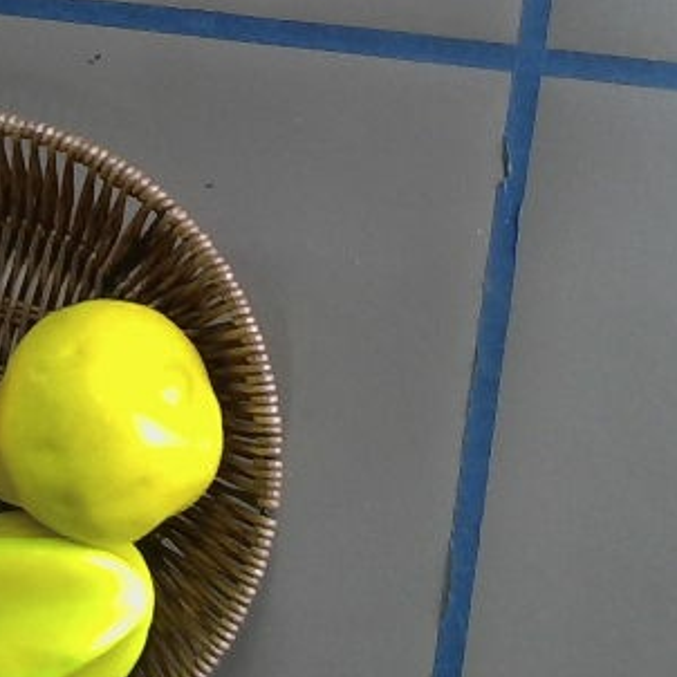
The breadth of the round yellow fruit is about 3 inches.
The depth of the round yellow fruit is 12 inches.
